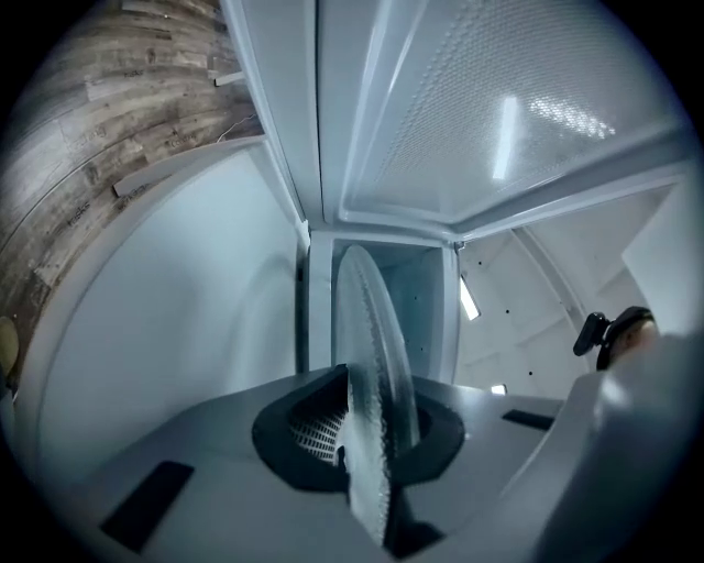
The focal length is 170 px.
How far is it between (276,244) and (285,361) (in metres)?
0.12

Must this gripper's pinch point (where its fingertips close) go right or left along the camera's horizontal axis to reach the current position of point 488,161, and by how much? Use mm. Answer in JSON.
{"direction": "right", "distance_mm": 84}

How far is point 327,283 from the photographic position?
208mm

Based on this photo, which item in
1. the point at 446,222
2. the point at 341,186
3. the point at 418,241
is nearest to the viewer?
the point at 341,186

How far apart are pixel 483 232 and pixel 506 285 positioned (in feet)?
11.17

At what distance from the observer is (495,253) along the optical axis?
255.0cm

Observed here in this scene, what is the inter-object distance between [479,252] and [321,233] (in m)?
3.87

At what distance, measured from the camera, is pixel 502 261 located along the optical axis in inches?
95.51

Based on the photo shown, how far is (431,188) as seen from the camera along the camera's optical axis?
4.89 inches

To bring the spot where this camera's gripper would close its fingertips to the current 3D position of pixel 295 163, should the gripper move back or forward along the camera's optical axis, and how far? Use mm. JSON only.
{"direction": "back", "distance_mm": 27}

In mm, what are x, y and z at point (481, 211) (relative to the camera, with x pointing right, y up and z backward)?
(143, 78, -148)

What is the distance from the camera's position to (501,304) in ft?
8.09

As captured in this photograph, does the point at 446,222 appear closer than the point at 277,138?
No

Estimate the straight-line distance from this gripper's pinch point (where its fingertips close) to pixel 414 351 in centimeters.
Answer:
30.4

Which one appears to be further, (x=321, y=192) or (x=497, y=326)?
(x=497, y=326)

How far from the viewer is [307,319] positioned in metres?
0.20

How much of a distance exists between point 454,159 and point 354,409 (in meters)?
0.18

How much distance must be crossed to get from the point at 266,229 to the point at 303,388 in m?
0.11

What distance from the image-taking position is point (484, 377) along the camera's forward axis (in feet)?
8.37

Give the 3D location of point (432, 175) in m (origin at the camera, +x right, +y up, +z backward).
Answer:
(0.061, 0.081, -0.106)

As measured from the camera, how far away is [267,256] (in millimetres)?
122

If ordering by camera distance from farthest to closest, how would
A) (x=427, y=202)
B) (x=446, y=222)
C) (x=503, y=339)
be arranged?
(x=503, y=339) → (x=446, y=222) → (x=427, y=202)

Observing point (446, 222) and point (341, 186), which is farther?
point (446, 222)

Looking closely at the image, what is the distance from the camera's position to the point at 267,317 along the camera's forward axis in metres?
0.12

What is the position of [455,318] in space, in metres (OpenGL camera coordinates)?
(0.168, -0.058, -0.241)

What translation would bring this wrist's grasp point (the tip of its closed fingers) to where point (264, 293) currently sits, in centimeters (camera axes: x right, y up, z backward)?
(-7.5, 4.5, -0.9)

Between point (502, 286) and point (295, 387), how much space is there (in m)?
3.67
